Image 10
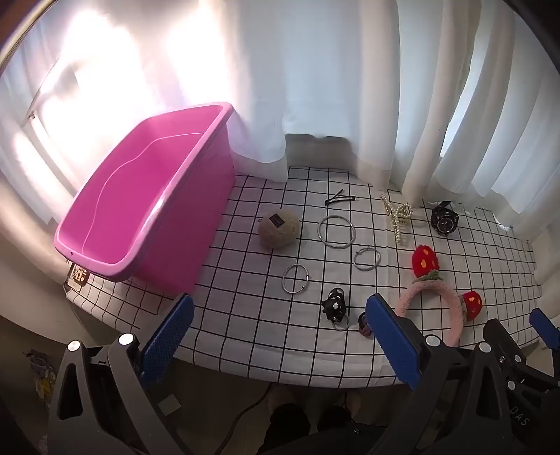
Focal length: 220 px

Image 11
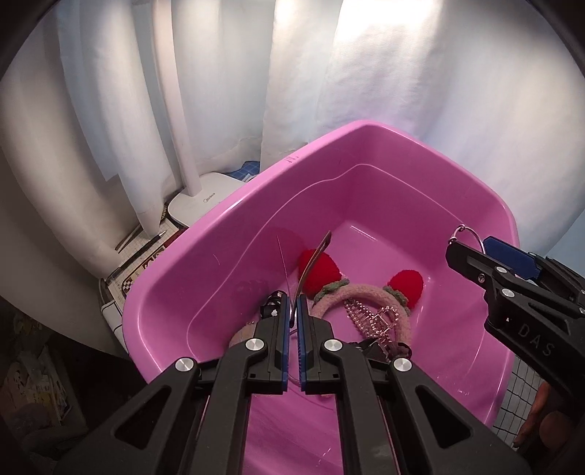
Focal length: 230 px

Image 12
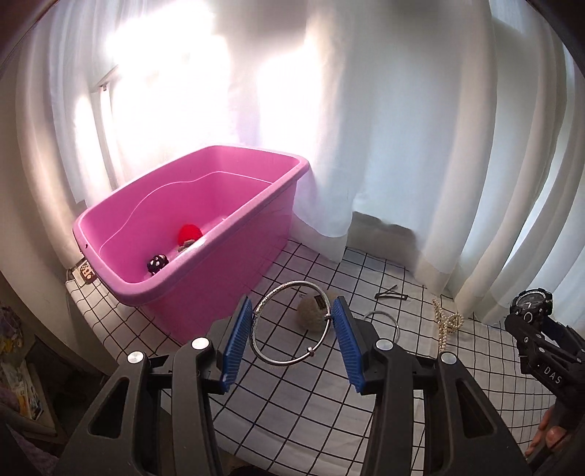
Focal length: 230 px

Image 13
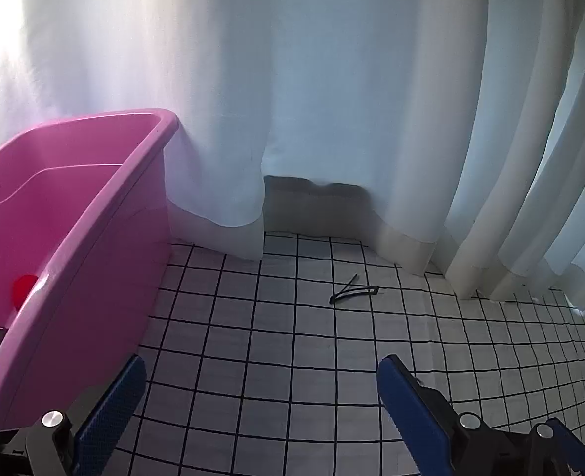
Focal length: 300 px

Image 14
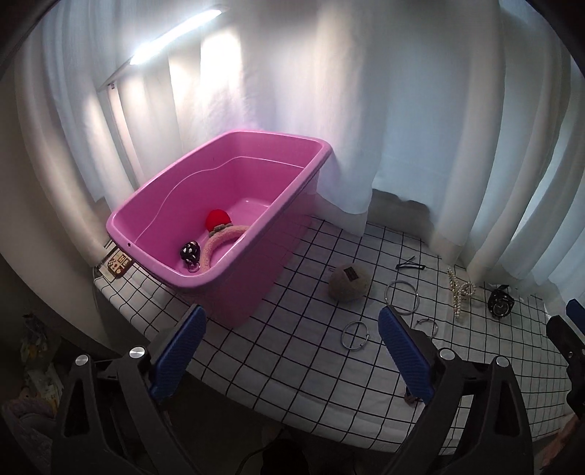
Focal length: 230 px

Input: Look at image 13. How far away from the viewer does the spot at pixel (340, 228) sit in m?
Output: 0.432m
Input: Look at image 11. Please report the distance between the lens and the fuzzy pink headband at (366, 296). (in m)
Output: 0.290m
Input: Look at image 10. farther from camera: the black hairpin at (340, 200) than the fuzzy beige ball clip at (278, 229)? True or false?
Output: True
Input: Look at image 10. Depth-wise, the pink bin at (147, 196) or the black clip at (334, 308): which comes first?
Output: The black clip
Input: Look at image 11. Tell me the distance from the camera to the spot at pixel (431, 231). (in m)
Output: 0.294m
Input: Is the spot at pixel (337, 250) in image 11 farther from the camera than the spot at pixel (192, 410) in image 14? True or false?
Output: False
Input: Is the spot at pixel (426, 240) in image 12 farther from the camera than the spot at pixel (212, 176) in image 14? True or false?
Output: False
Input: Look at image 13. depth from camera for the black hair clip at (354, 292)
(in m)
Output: 0.372m
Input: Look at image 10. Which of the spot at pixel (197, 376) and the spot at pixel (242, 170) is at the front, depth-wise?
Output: The spot at pixel (242, 170)
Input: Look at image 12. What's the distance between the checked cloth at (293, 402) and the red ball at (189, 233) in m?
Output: 0.374m
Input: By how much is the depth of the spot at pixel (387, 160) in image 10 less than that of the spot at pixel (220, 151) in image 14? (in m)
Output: 0.083m
